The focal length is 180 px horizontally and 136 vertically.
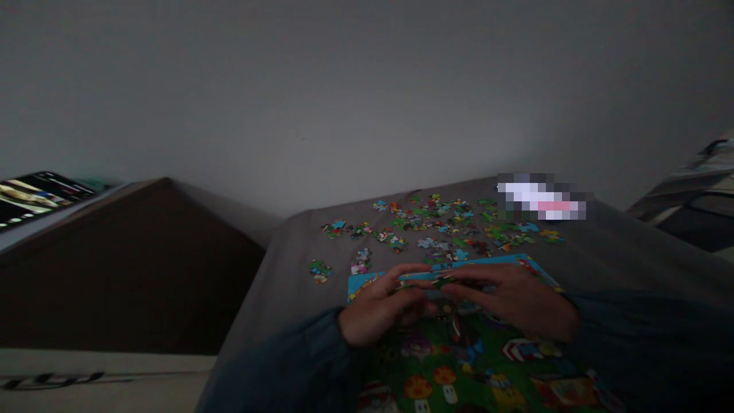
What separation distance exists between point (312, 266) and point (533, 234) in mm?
415

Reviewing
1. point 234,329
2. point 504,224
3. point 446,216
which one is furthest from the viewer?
point 446,216

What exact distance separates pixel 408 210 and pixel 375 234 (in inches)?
4.69

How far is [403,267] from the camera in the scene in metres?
0.240

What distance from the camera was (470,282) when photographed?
0.238m

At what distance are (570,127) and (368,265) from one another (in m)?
0.721

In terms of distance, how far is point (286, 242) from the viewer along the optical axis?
1.427 ft

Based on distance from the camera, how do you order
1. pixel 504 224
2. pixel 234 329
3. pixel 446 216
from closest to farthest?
pixel 234 329 < pixel 504 224 < pixel 446 216

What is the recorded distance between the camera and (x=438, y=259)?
0.323 m

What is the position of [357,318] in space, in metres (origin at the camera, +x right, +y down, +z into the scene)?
(-0.014, 0.147, 0.182)

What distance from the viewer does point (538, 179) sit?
20.56 inches

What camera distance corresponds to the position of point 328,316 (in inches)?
7.84

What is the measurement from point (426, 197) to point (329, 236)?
27.5 centimetres

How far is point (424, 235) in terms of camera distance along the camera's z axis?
373mm

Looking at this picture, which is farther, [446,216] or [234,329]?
[446,216]

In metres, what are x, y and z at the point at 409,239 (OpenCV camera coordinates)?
(0.075, 0.088, 0.372)

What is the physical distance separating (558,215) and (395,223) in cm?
32.8

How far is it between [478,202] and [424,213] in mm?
127

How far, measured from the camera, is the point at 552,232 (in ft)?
1.055

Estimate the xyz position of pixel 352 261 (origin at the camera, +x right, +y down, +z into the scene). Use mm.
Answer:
(-37, 139, 352)

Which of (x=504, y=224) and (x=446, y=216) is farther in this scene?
(x=446, y=216)

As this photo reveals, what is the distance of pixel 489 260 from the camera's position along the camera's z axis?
0.303m
